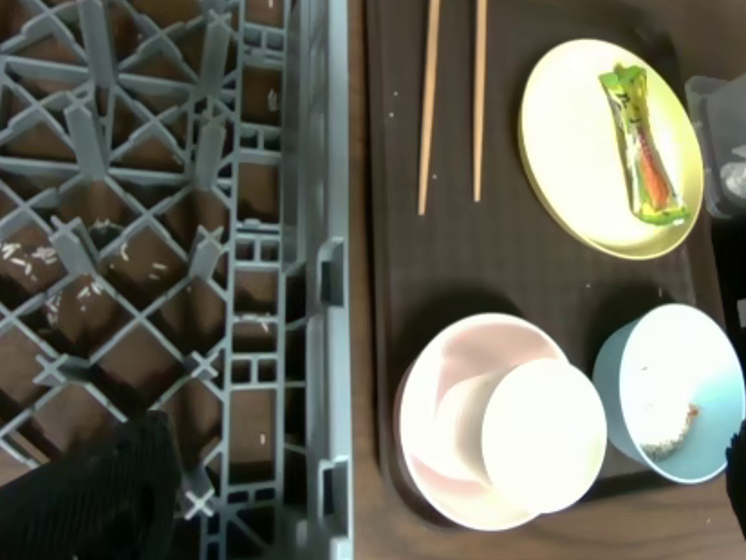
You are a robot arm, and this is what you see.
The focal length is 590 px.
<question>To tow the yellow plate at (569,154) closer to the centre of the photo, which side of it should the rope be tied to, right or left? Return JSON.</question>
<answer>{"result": "left"}</answer>
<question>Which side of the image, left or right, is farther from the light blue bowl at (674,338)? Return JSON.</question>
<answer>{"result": "left"}</answer>
